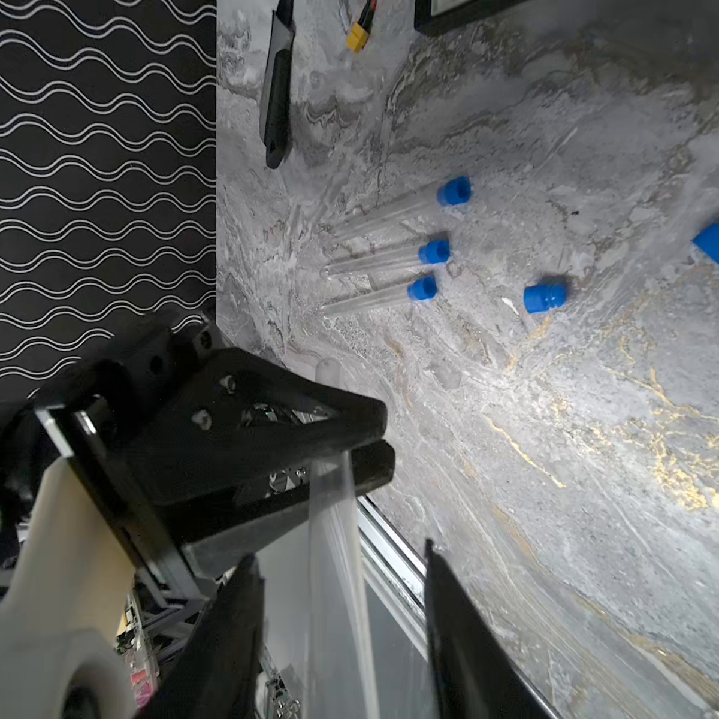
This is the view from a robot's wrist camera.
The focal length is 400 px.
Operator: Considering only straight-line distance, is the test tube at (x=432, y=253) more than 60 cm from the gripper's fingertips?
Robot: no
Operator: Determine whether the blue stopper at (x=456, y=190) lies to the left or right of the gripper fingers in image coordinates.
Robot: right
